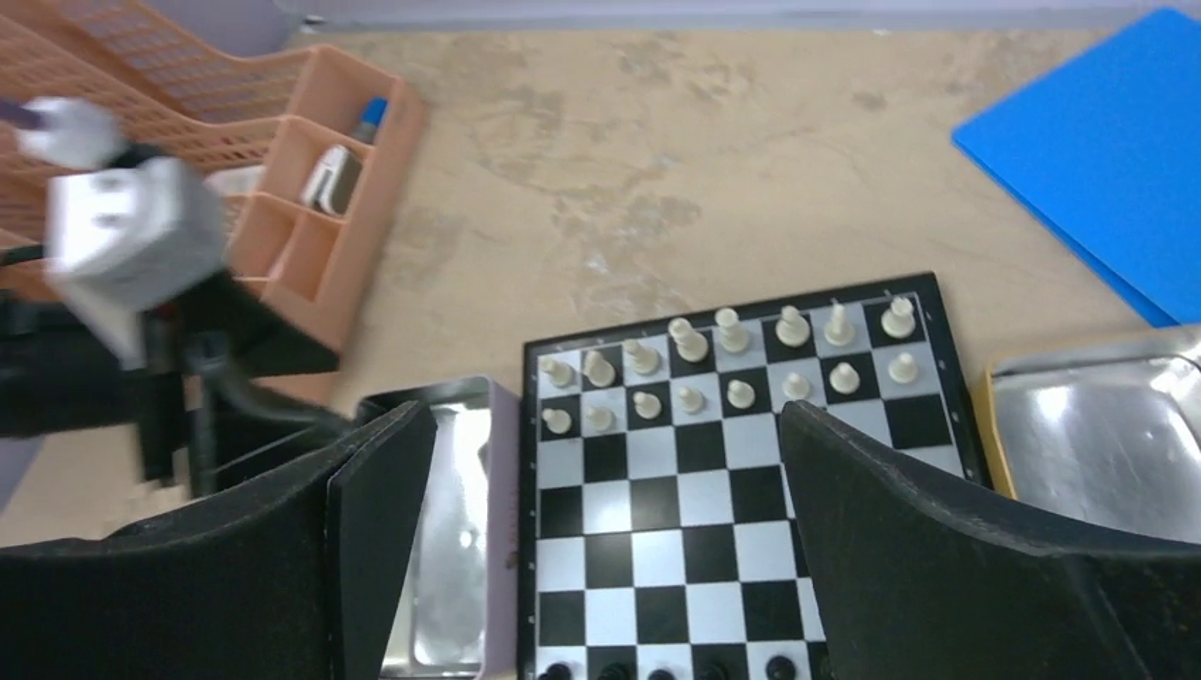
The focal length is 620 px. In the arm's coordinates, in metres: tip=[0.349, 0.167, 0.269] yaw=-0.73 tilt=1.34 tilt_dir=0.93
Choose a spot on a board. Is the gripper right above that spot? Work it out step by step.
Board: at (664, 587)
Going straight down, the gripper lands at: (750, 540)
Error right in the picture ≈ -0.052 m
Error up in the picture ≈ -0.024 m
Picture right, in the arm's axes = (cos(yaw), sin(yaw)) = (cos(-0.73), sin(-0.73)) = (0.745, -0.667)
Picture up, in the arm's axes = (-sin(yaw), cos(yaw)) = (0.667, 0.745)
Move = error right × picture right + error up × picture up = -0.052 × (0.745, -0.667) + (-0.024) × (0.667, 0.745) = (-0.055, 0.017) m
Goal = tip + move = (0.349, 0.167) + (-0.055, 0.017) = (0.294, 0.184) m
Length of the move = √((-0.055)² + 0.017²) = 0.058 m
Lined up (within 0.02 m)? 0.058 ≥ 0.02, so no
